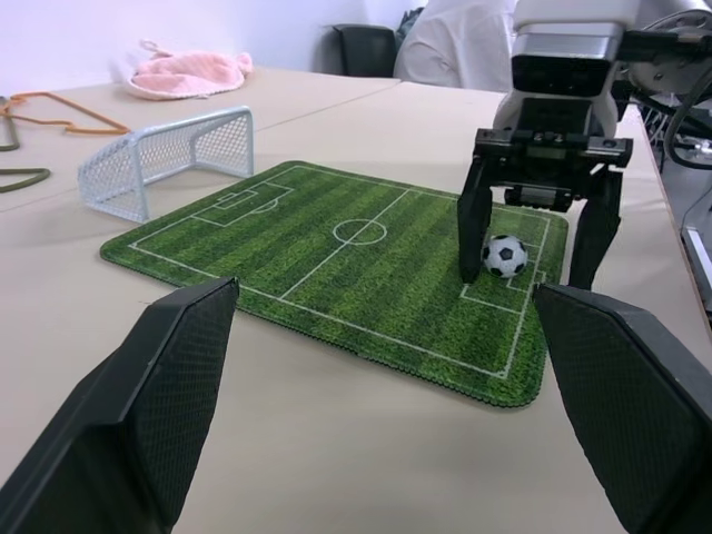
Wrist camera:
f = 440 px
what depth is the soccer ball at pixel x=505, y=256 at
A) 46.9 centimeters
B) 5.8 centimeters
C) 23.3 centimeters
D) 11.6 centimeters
C
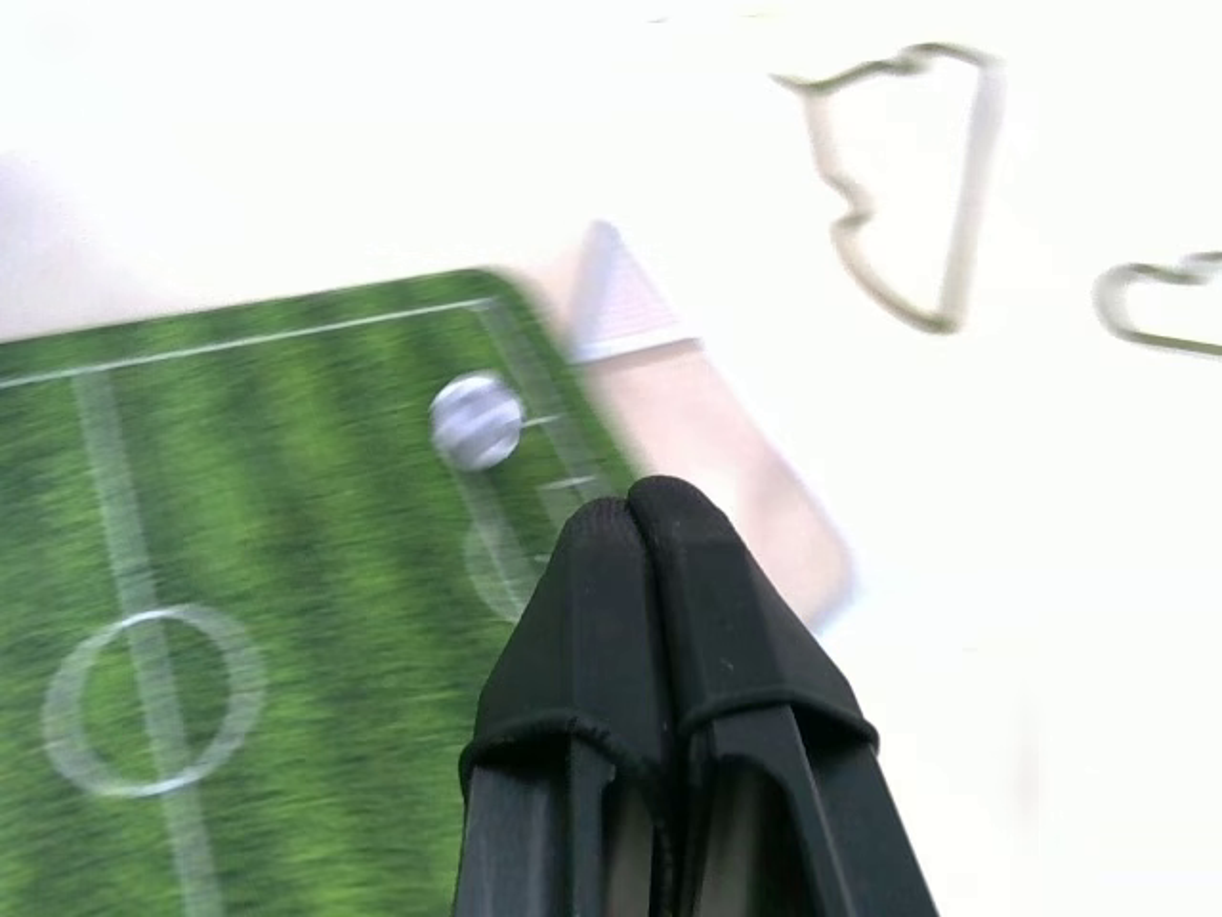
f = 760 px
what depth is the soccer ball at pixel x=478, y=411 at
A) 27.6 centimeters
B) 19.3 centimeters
B
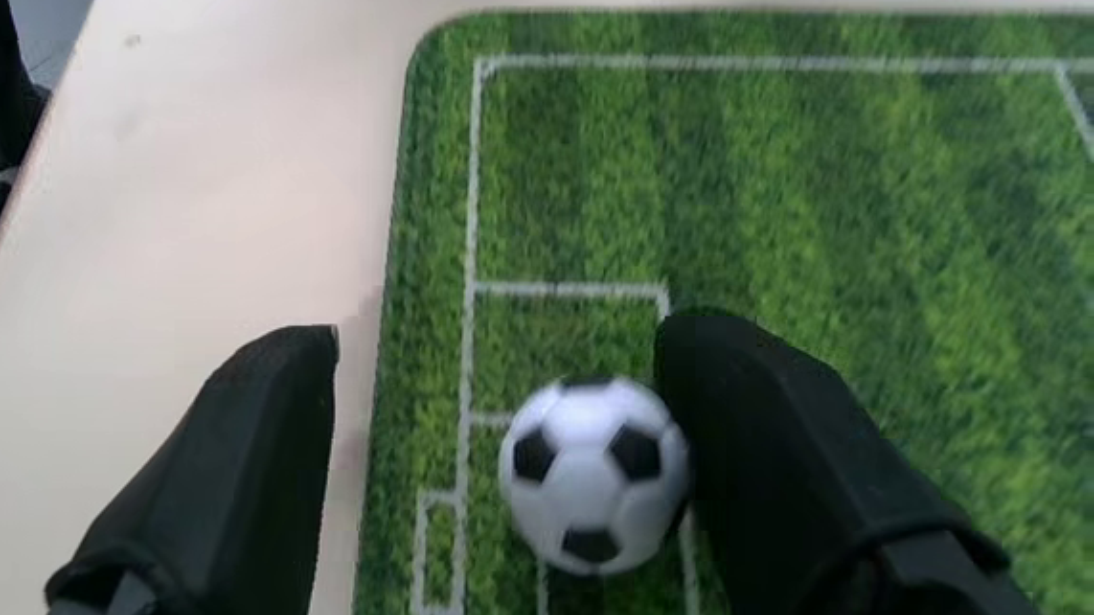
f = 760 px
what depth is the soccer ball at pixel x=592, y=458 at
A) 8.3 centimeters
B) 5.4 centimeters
A
